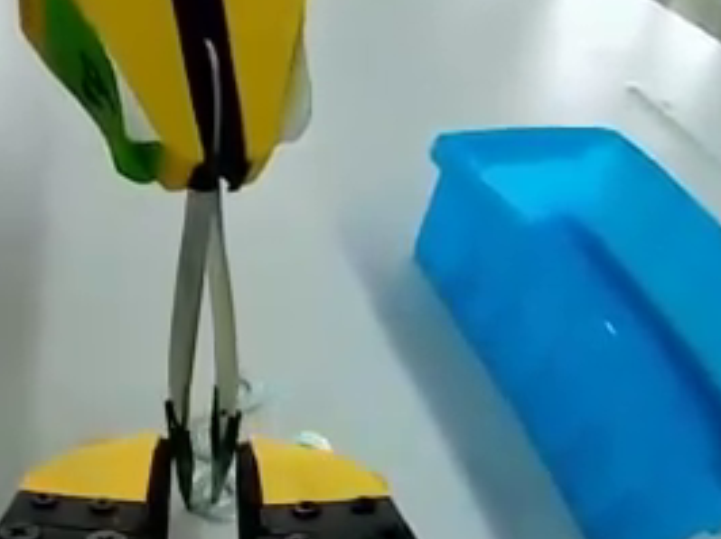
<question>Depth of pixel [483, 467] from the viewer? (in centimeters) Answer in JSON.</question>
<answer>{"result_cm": 17.6}</answer>
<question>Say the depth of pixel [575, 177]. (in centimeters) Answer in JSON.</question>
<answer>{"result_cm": 26.7}</answer>
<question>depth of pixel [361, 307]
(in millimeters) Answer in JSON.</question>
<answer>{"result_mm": 214}</answer>
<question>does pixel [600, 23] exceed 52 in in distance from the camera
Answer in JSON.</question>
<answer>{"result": false}</answer>
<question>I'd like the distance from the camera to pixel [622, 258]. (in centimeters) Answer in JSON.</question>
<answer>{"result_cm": 26.7}</answer>
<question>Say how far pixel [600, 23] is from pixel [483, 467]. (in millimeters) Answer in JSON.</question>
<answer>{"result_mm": 683}</answer>
